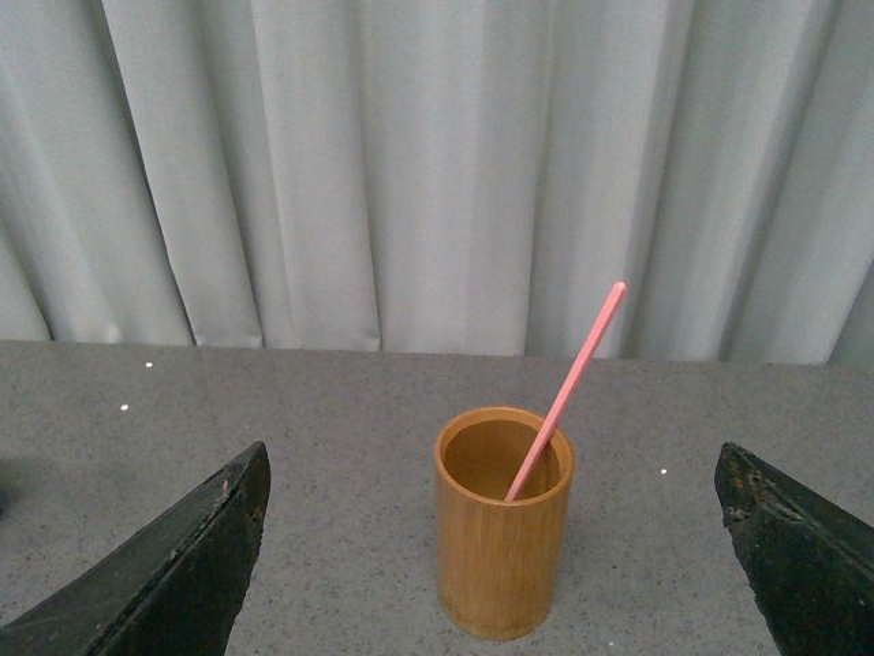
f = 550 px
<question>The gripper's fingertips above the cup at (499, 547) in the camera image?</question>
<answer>Yes.</answer>
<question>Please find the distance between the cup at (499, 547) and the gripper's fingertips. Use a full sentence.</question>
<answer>The gap from the gripper tips to the cup at (499, 547) is around 224 mm.</answer>
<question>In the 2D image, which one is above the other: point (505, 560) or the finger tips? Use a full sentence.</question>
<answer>The finger tips appear above point (505, 560) in the 2D image.</answer>
